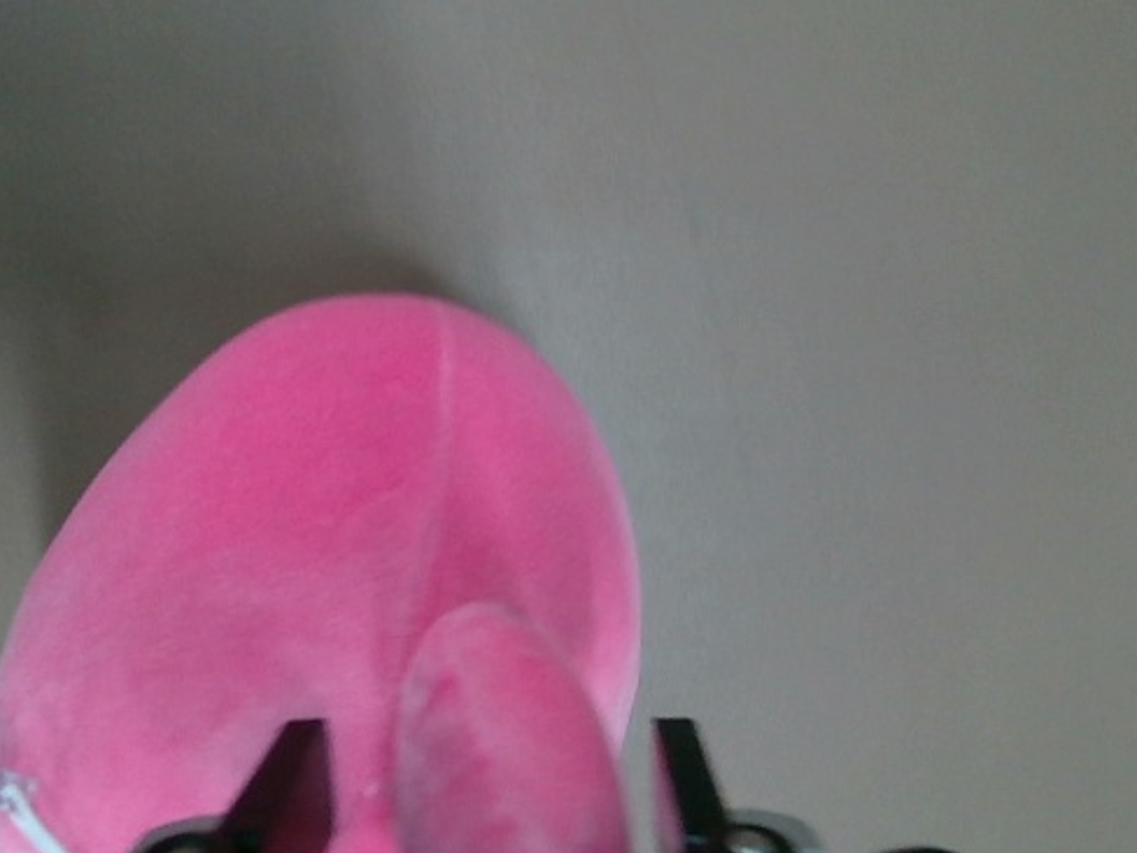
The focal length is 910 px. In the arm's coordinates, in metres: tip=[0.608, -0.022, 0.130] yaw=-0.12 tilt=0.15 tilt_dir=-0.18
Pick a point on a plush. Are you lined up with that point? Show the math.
Plush: pixel (362, 527)
Going straight down, the gripper lands at: (491, 760)
Error right in the picture: about -0.022 m
Error up in the picture: about 0.041 m
Picture right, in the arm's axes = (cos(yaw), sin(yaw)) = (cos(-0.12), sin(-0.12)) = (0.993, -0.120)
Picture up, in the arm's axes = (-sin(yaw), cos(yaw)) = (0.120, 0.993)
Move = error right * picture right + error up * picture up = -0.022 * (0.993, -0.120) + 0.041 * (0.120, 0.993) = (-0.017, 0.043) m
New position = tip + move = (0.608, -0.022) + (-0.017, 0.043) = (0.591, 0.021) m
Length of the move = sqrt((-0.017)^2 + 0.043^2) = 0.046 m
Lined up (within 0.02 m)? 0.046 >= 0.02, so no
